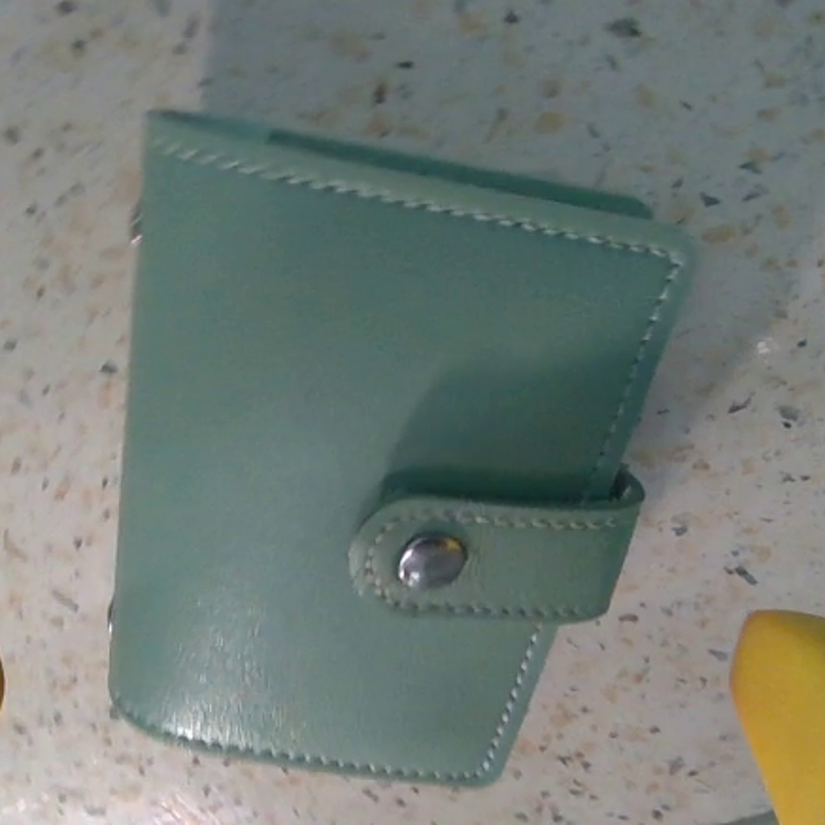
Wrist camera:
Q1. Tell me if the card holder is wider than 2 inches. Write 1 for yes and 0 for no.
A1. 1

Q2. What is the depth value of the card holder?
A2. About 4.3 inches.

